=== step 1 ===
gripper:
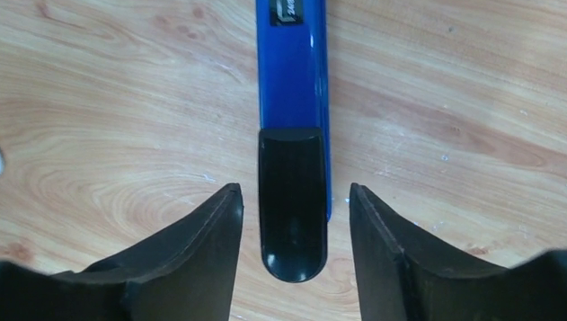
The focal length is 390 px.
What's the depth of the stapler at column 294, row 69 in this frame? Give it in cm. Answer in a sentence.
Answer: The distance from the camera to the stapler at column 294, row 69 is 13.9 cm.
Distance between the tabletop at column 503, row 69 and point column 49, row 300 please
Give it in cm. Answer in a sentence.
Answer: The direct distance between the tabletop at column 503, row 69 and point column 49, row 300 works out to 20.5 cm.
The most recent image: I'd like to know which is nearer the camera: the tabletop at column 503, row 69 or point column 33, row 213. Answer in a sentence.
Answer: Comparing the tabletop at column 503, row 69 and point column 33, row 213, the smaller distance from the camera belongs to the tabletop at column 503, row 69.
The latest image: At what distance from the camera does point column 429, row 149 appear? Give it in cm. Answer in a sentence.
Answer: The camera is separated from point column 429, row 149 by 20.0 cm.
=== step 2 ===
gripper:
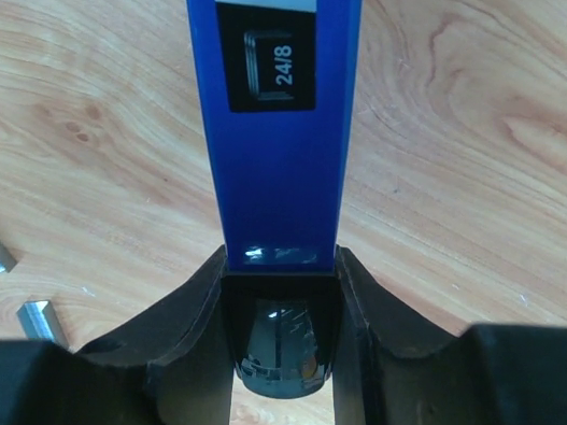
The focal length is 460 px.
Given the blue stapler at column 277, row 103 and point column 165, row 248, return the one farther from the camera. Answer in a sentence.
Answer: Between the blue stapler at column 277, row 103 and point column 165, row 248, the greater distance from the camera belongs to point column 165, row 248.
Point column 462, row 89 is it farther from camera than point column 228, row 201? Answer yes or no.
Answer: Yes
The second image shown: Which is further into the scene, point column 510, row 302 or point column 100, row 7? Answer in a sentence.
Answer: In terms of distance to the camera, between point column 510, row 302 and point column 100, row 7 the larger belongs to point column 510, row 302.
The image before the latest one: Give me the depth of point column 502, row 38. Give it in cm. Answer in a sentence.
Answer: Point column 502, row 38 lies at roughly 18.1 cm from the camera.
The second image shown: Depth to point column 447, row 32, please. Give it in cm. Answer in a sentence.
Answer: The distance from the camera to point column 447, row 32 is 16.1 cm.
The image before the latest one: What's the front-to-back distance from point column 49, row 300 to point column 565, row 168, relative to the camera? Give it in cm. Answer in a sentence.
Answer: From the viewpoint, point column 565, row 168 is farther than point column 49, row 300 by approximately 15.6 cm.
